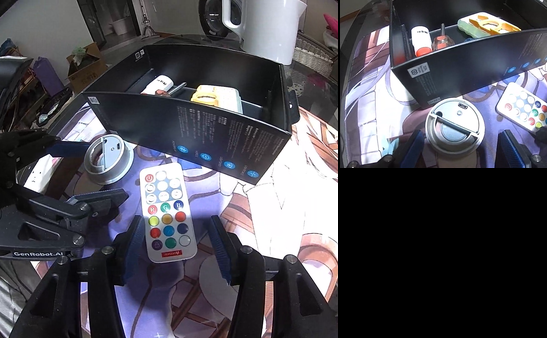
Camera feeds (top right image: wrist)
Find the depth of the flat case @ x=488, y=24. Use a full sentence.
In this image, the depth of the flat case @ x=488, y=24 is roughly 14.1 cm.
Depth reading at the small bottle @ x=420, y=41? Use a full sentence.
The camera sees the small bottle @ x=420, y=41 at a depth of 15.7 cm.
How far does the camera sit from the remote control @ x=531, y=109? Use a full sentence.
The distance from the camera to the remote control @ x=531, y=109 comes out to 11.2 cm.
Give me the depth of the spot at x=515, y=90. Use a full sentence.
The distance from the camera to the spot at x=515, y=90 is 12.5 cm.
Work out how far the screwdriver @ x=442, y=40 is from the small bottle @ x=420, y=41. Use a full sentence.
The vector from the screwdriver @ x=442, y=40 to the small bottle @ x=420, y=41 has a length of 3.1 cm.
